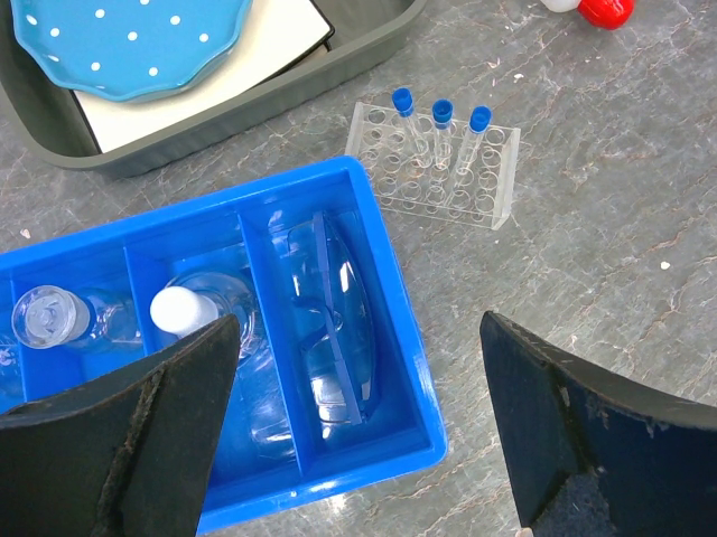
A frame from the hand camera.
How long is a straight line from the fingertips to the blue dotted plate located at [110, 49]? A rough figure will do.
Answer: Around 35 centimeters, I'd say.
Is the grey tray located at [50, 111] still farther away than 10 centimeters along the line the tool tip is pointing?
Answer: Yes.
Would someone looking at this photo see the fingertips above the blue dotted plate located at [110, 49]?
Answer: No.
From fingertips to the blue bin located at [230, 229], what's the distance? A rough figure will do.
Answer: 21 centimeters from the fingertips.
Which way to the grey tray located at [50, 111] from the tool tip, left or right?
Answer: The grey tray located at [50, 111]? left.
